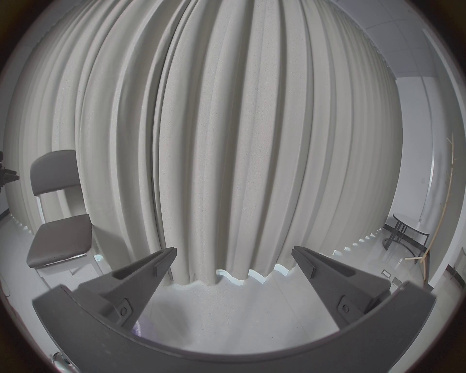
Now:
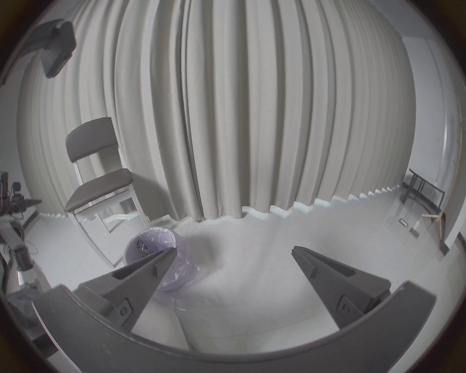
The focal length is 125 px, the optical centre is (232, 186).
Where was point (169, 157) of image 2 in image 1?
[134, 218]
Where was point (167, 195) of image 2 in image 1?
[131, 256]
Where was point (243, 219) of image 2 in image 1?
[217, 286]
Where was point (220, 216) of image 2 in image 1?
[191, 281]
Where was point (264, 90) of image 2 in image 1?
[255, 154]
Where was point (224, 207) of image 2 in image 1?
[196, 272]
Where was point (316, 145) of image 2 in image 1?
[305, 213]
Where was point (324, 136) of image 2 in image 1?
[314, 205]
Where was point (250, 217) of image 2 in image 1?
[224, 284]
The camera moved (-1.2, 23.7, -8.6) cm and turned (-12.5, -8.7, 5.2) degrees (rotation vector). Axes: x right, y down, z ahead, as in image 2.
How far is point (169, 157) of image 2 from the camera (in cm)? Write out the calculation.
Same point in image 1: (134, 218)
Lens distortion: too large to triangulate
Depth: about 66.4 cm
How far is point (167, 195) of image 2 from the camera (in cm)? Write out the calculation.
Same point in image 1: (131, 256)
Lens distortion: too large to triangulate
Depth: about 76.2 cm
